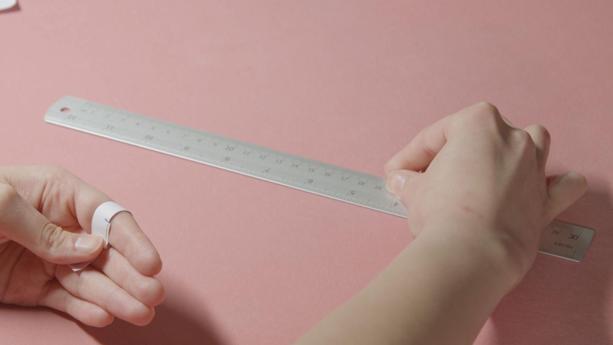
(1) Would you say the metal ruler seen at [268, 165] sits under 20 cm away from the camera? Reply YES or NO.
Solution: NO.
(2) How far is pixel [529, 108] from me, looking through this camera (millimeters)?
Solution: 481
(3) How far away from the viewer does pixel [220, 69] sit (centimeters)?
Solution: 51.8
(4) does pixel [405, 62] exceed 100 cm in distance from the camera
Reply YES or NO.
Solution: NO.
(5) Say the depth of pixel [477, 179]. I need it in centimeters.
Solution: 35.7
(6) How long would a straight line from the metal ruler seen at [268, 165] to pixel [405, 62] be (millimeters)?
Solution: 131
